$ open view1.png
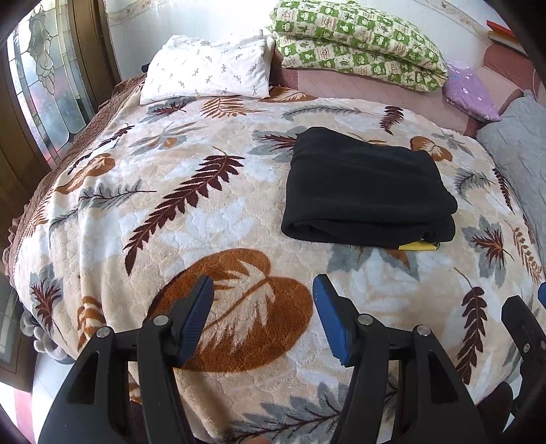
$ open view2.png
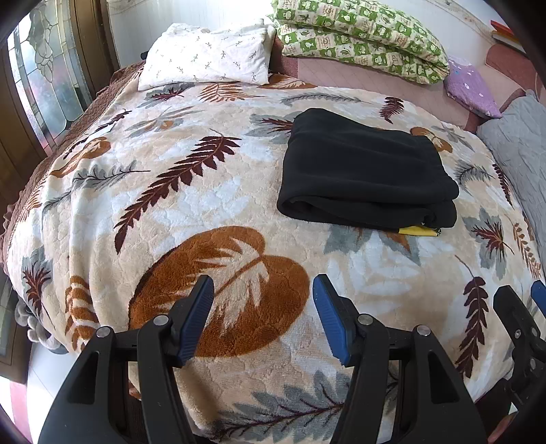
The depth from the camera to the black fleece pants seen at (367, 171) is 18 cm.
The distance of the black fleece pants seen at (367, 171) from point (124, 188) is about 28 cm.
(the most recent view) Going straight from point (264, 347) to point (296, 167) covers 16 cm.
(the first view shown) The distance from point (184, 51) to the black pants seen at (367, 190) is 63 cm.
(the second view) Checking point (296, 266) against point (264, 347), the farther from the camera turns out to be point (296, 266).
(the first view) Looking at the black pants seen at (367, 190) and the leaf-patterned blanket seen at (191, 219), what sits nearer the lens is the black pants.
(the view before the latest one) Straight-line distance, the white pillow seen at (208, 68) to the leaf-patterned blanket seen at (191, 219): 46 cm.
